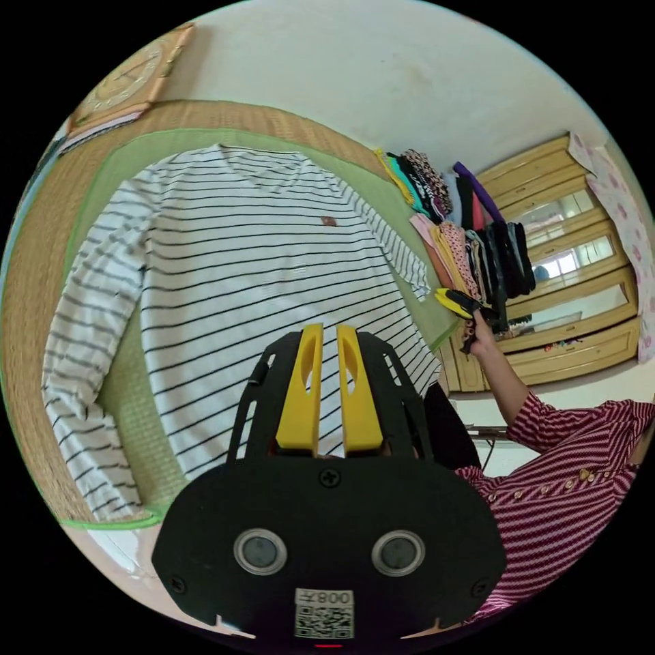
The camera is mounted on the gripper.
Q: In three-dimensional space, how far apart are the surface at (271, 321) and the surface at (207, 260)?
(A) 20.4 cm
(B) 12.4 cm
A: B
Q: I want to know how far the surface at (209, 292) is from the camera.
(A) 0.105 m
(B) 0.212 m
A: B
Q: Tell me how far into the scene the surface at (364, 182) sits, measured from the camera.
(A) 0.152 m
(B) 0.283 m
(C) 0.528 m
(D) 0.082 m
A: C
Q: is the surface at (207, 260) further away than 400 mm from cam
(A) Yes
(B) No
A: B
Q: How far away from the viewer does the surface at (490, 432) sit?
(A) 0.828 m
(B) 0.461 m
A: A
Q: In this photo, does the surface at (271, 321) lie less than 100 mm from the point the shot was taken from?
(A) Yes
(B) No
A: B
